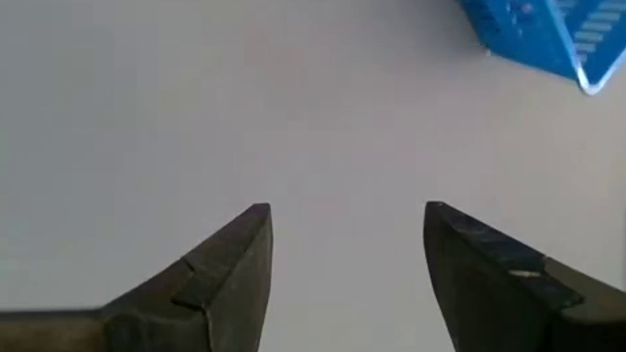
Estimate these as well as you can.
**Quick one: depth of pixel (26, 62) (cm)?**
14.1 cm

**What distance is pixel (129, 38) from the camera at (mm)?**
153 mm

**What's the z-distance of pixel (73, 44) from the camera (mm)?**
146 mm

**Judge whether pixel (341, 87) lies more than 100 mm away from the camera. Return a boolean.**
True

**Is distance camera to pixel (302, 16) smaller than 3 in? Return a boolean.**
False

